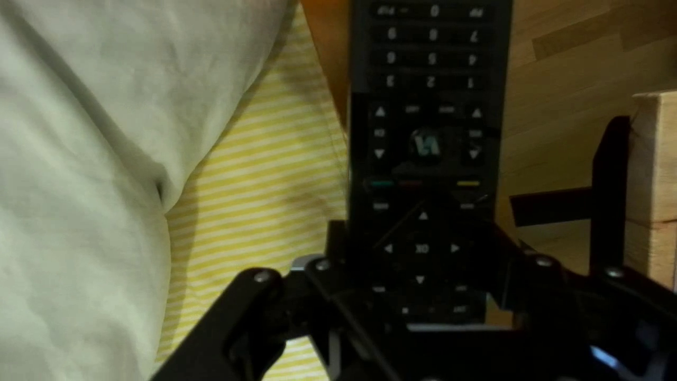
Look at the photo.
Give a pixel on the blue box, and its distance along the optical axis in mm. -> not in frame
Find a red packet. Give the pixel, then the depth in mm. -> red packet not visible
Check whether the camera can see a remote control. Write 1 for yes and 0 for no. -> 1
